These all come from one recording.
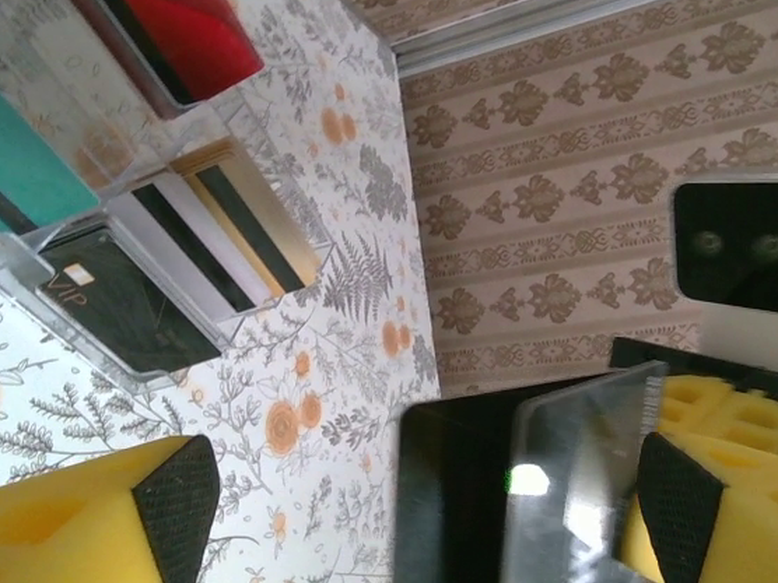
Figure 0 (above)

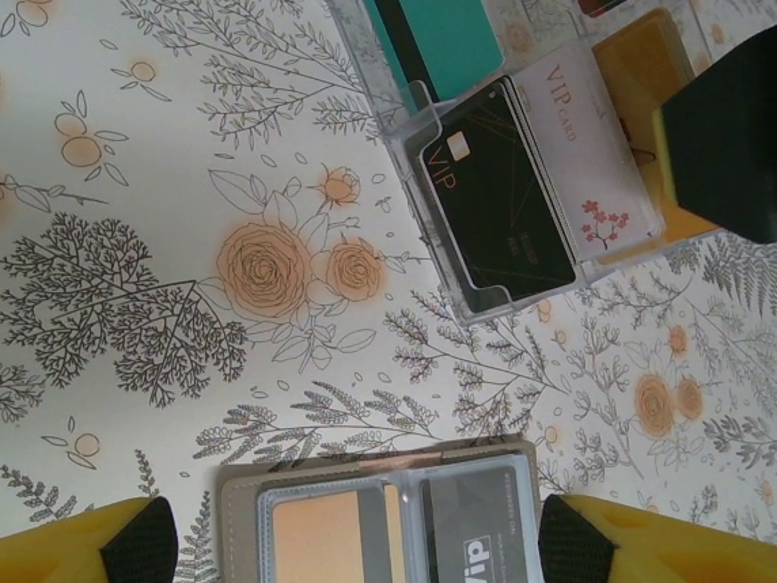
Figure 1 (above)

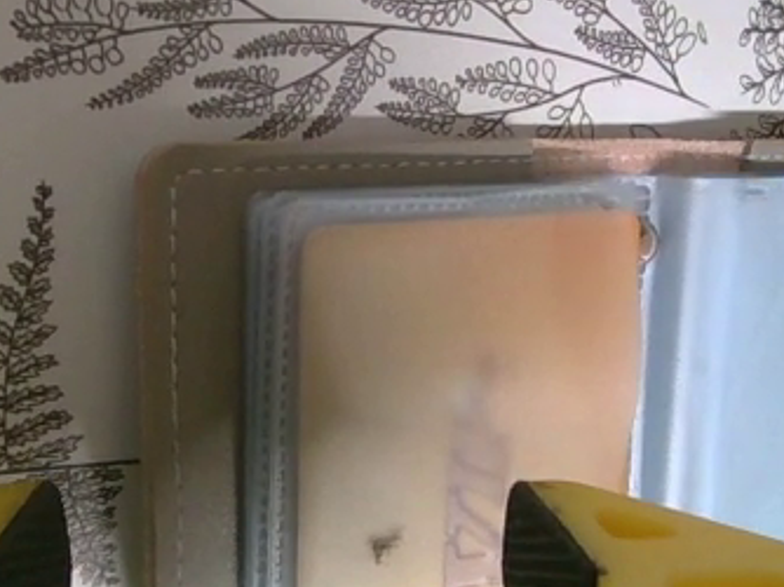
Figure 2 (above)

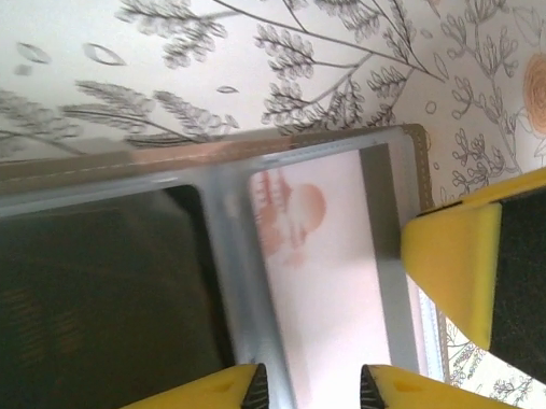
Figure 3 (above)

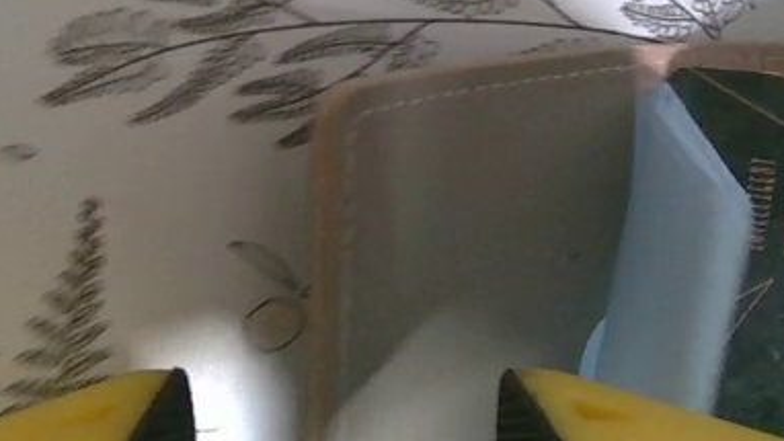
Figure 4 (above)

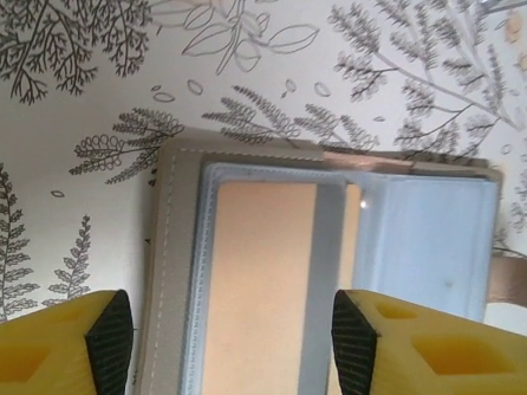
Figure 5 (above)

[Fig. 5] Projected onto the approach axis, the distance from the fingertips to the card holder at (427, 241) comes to 72 millimetres.
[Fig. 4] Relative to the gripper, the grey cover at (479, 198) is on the right.
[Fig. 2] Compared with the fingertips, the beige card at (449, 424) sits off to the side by 22 millimetres right.
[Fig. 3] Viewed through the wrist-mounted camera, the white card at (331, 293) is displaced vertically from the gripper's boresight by 4 millimetres up.
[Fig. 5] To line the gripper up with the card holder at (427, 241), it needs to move 76 millimetres right.
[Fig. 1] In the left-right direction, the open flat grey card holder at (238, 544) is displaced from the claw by 41 millimetres left.
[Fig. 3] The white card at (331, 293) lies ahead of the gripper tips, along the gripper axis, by 29 millimetres.
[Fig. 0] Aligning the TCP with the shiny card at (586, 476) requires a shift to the right.
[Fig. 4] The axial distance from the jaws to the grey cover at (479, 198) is 27 millimetres.
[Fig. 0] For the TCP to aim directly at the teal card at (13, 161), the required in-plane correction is 167 millimetres left and 12 millimetres up.
